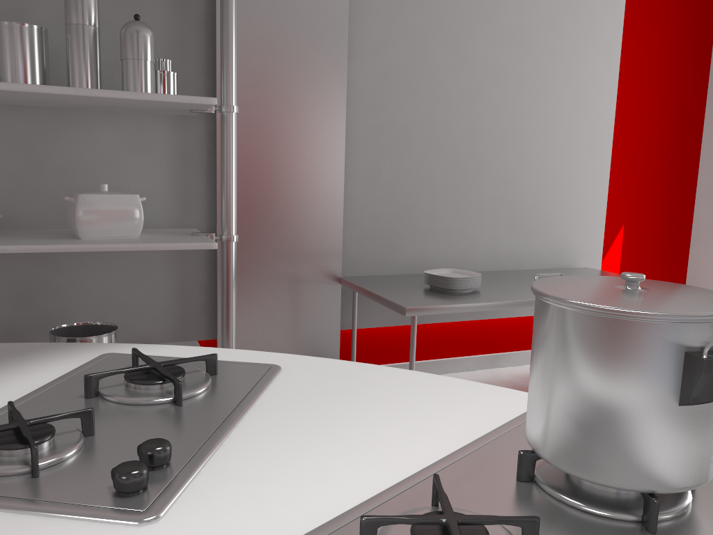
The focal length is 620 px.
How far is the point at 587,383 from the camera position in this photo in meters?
0.55

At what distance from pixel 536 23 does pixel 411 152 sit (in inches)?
39.4

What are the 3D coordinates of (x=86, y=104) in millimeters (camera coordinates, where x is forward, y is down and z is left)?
(2304, -607, 1007)

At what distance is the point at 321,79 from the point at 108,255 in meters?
1.22

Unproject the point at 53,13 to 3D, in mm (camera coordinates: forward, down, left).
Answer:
(2434, -1000, 1192)

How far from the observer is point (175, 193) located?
2.71m

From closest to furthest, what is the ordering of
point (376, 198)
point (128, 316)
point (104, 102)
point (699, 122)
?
point (104, 102) → point (128, 316) → point (376, 198) → point (699, 122)

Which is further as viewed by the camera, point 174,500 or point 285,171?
point 285,171

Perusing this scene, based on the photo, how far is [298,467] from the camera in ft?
2.14

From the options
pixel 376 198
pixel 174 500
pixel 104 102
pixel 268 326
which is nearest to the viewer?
pixel 174 500

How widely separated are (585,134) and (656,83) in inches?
37.8

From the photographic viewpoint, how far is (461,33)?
313cm

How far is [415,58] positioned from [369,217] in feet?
2.68

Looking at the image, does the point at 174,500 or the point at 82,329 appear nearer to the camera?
the point at 174,500

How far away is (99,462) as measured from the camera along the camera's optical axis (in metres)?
0.64

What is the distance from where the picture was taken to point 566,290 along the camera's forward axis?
1.95 ft

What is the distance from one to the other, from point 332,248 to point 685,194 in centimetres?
279

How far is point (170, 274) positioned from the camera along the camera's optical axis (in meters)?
2.76

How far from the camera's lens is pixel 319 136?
9.35 ft

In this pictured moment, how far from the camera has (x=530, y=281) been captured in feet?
9.99

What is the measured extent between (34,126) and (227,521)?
7.82ft

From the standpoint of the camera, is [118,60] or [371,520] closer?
[371,520]

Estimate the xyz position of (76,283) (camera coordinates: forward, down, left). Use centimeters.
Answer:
(262, 7, 118)
